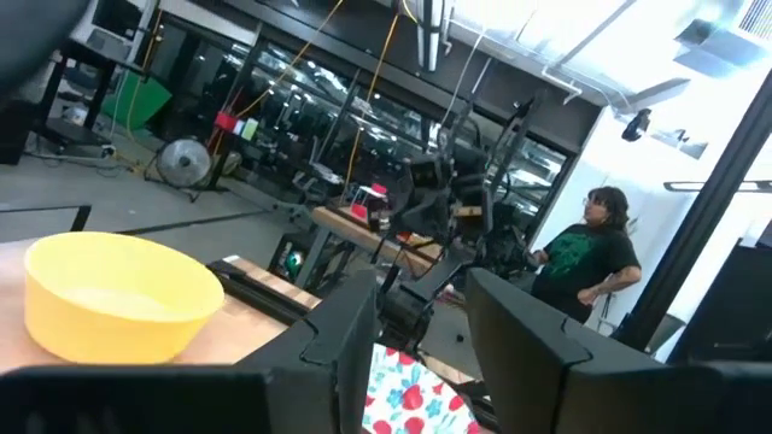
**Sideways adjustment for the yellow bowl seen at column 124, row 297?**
Best guess: 0.223 meters to the left.

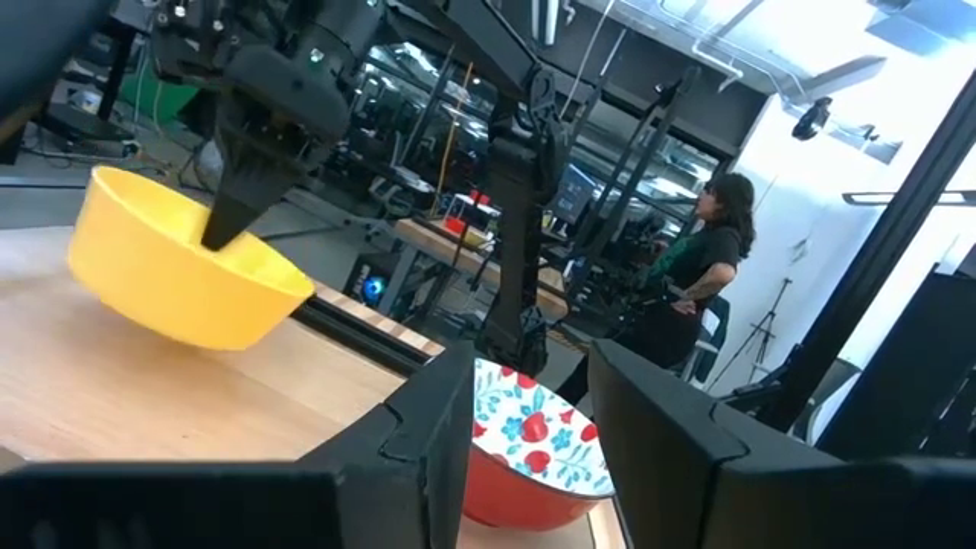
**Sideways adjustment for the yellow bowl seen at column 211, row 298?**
Best guess: 0.143 meters to the left.

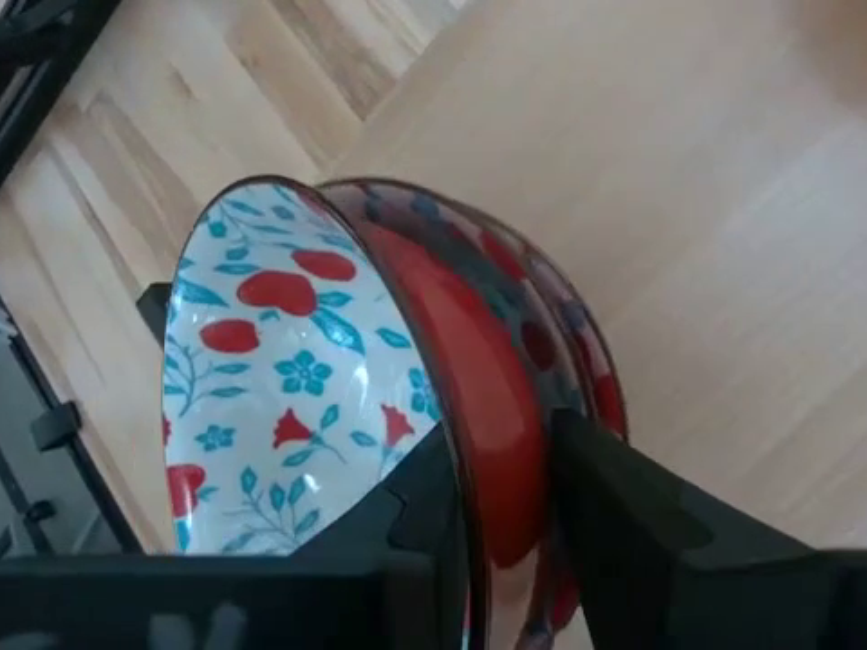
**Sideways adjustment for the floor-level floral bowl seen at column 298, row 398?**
Best guess: 0.052 meters to the left.

